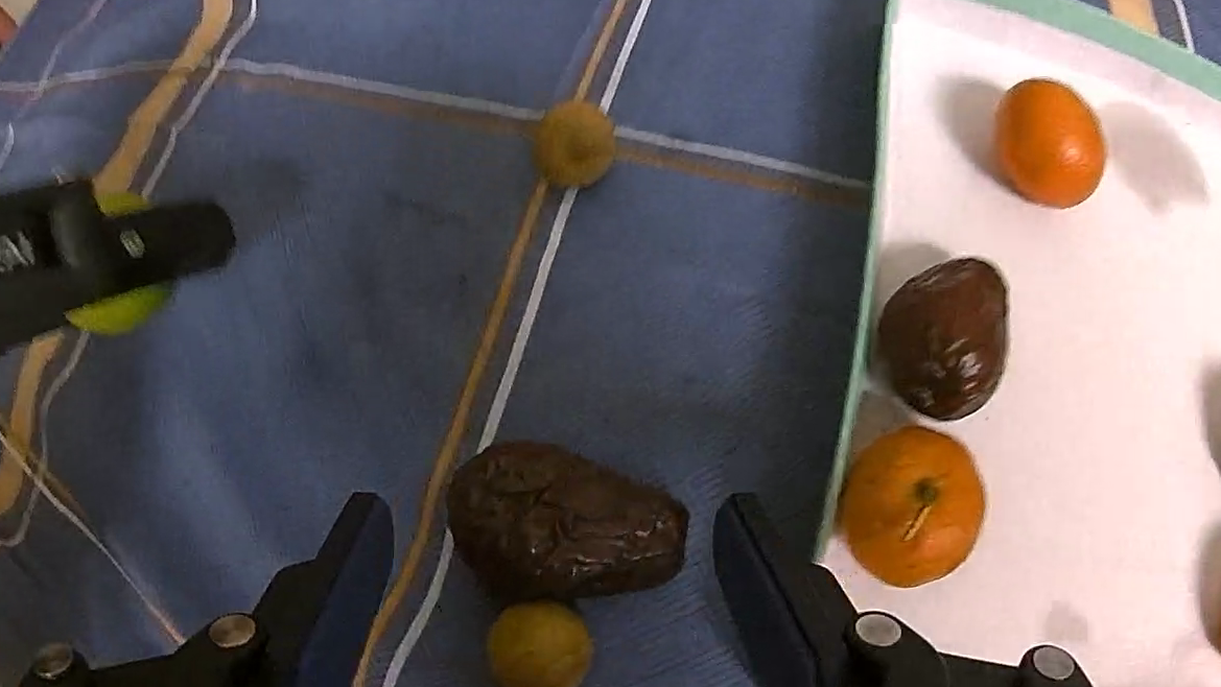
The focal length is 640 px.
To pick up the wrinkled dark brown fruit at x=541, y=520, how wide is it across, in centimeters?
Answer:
~3.4 cm
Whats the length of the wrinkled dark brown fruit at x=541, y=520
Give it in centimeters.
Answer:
~5.5 cm
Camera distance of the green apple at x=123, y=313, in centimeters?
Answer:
~13.7 cm
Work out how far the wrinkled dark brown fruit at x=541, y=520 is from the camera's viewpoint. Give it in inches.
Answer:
~5.3 in
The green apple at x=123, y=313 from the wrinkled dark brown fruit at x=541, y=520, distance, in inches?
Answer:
~4.5 in
